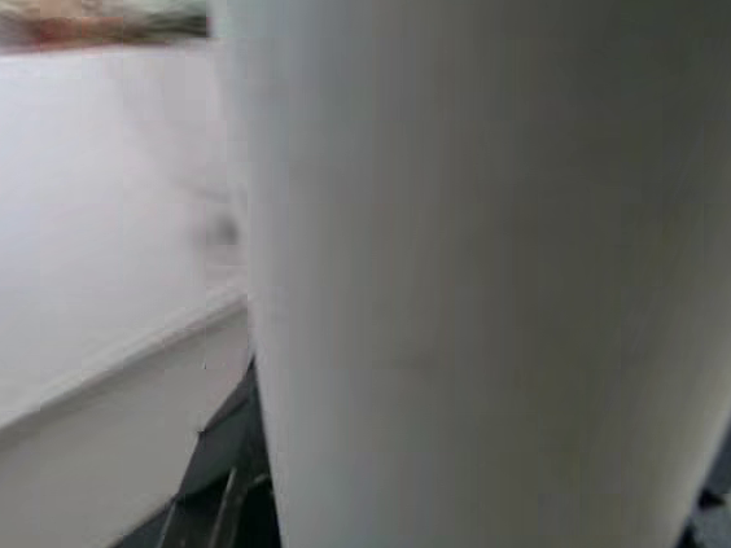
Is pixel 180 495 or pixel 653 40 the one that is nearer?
pixel 653 40

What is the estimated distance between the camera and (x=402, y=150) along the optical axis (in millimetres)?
44

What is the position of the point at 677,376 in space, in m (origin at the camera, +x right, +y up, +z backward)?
(0.030, -0.010, -0.051)

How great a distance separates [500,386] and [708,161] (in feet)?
0.09

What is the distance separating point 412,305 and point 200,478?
37 mm

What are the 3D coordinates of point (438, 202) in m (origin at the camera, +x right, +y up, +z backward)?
(0.006, 0.006, -0.044)

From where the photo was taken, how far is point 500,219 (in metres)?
0.04

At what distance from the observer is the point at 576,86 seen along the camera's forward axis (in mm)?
39

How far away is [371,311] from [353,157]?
0.049ft

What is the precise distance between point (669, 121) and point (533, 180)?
11 millimetres

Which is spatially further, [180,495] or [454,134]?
[180,495]

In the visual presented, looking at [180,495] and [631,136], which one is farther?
[180,495]

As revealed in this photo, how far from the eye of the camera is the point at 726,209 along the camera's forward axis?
0.04m

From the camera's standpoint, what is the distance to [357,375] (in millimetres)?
55

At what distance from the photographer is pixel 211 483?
2.54 inches

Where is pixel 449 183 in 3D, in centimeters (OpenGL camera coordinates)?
(0.7, 0.8, -4.3)

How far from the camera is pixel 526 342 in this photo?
0.05 meters

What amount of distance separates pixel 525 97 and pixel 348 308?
26 millimetres

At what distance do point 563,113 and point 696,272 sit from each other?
0.78 inches

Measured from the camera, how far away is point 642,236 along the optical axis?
0.04m

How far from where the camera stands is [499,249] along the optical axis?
44mm
